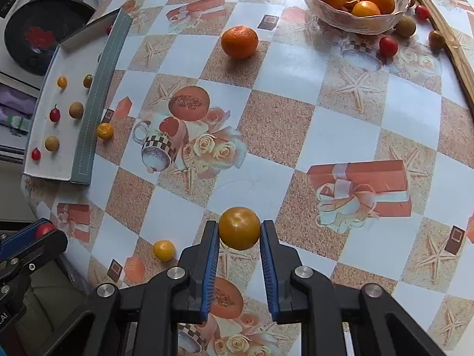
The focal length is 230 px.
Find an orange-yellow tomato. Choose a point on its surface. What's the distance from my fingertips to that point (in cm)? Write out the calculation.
Where the fingertips would meet: pixel (240, 234), depth ≈ 12.9 cm
Orange-yellow tomato: pixel (239, 227), depth ≈ 11.1 cm
Ahead = object depth − fingertip depth = 11.1 − 12.9 = -1.8 cm
Right of the fingertips ≈ 0.0 cm
Down from the fingertips ≈ -0.8 cm
Total distance = √(ahead² + right² + down²) = √((-1.8)² + 0.0² + (-0.8)²) = 2.0 cm
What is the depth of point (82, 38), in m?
0.341
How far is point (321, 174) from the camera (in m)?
0.196
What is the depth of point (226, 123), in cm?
23.0
